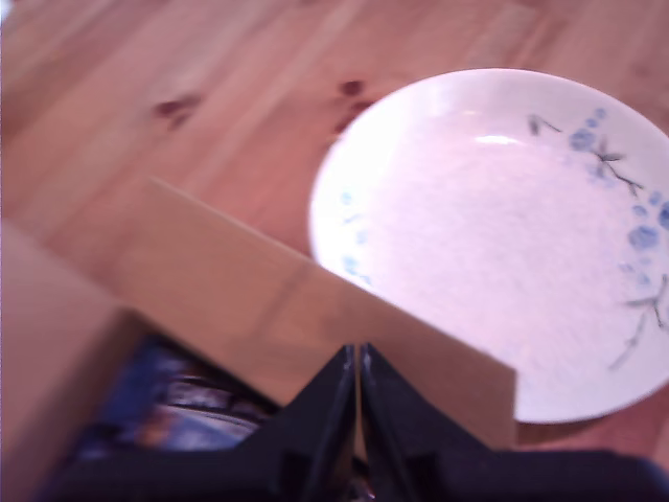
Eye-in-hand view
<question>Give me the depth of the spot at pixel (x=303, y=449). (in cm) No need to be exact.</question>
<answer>8 centimetres</answer>
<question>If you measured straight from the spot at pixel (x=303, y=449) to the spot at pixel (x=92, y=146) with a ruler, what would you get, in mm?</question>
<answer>308 millimetres</answer>
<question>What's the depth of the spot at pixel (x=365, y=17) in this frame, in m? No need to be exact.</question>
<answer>0.36 metres</answer>
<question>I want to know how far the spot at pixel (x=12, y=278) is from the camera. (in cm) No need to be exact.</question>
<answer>16 centimetres</answer>
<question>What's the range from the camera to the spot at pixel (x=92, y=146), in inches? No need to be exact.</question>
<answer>13 inches</answer>
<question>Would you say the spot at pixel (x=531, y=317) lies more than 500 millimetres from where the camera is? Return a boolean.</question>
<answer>False</answer>
